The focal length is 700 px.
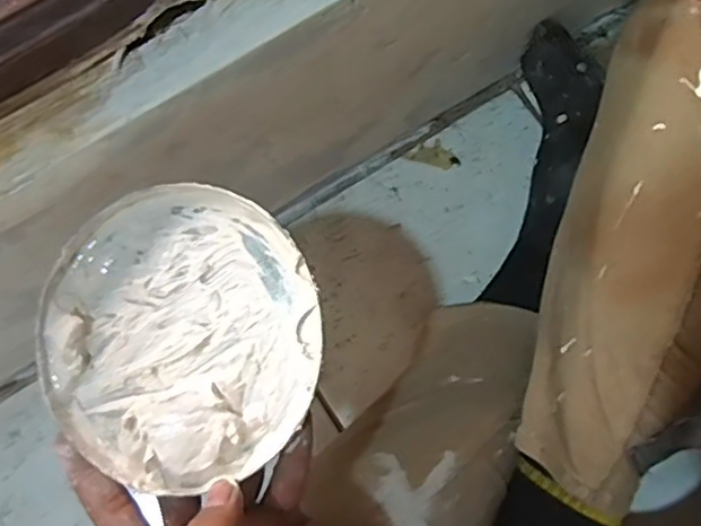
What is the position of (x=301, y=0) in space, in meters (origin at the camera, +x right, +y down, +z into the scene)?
(-0.025, -0.134, 0.354)

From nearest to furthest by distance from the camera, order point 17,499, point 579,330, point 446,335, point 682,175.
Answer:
1. point 682,175
2. point 579,330
3. point 446,335
4. point 17,499

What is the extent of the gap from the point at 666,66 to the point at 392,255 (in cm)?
27.6

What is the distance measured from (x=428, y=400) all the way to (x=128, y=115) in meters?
0.29

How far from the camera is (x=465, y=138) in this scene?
25.69 inches

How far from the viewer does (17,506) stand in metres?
0.60

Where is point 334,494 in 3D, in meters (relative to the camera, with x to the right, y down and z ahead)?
(-0.010, 0.149, 0.446)

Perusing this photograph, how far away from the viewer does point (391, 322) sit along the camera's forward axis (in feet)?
2.02

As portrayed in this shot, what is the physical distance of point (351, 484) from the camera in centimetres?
45.3

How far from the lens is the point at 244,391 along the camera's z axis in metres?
0.35

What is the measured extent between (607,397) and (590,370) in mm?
21

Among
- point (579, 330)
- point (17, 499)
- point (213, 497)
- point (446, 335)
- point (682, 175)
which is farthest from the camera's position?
point (17, 499)

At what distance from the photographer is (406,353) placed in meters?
0.61

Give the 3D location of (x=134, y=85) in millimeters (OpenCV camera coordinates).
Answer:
(-108, -89, 346)

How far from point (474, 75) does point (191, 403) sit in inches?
15.02

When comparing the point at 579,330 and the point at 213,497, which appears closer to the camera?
the point at 213,497

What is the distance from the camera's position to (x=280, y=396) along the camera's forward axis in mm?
349

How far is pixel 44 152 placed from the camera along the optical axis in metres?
0.34

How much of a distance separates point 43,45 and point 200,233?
0.11 metres

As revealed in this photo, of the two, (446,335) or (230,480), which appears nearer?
(230,480)

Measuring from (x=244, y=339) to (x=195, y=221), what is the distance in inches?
2.64

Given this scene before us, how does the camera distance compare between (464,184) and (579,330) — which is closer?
(579,330)

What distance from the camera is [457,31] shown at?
1.633 feet
